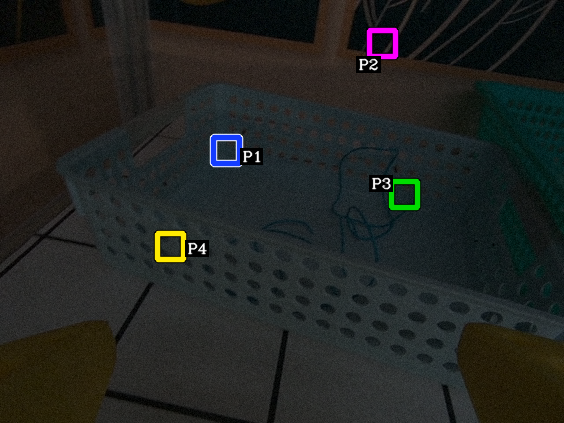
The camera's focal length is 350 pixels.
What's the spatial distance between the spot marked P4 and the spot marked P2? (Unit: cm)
roughly 36.9 cm
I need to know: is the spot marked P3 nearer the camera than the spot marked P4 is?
no
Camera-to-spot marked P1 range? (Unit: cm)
roughly 39.0 cm
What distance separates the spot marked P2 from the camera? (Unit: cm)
roughly 42.4 cm
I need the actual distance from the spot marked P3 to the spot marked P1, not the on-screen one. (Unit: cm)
roughly 19.7 cm
